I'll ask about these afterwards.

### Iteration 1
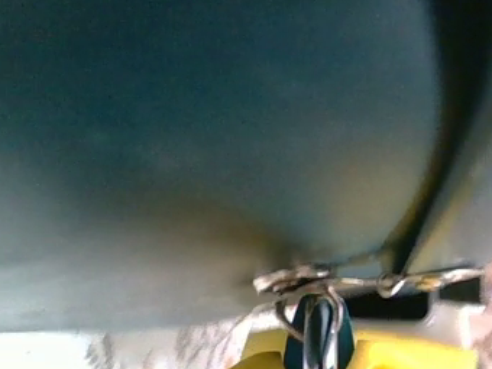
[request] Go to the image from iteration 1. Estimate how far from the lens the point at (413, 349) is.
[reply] ~4.8 inches.
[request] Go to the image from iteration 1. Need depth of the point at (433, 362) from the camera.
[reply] ~4.8 inches.

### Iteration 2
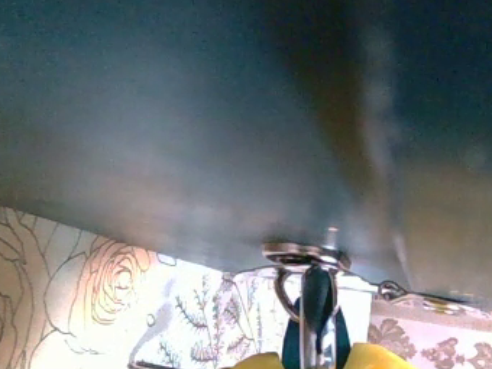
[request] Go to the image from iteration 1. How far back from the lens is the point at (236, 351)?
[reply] ~14.5 inches.
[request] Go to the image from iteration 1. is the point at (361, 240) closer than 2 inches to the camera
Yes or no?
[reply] No.
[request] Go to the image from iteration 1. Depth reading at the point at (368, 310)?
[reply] ~7.8 inches.
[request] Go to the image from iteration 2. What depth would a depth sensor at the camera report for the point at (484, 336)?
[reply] ~25.3 inches.
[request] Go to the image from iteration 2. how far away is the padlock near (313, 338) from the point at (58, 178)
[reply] ~1.7 inches.
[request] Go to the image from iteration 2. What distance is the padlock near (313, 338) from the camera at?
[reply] ~3.3 inches.
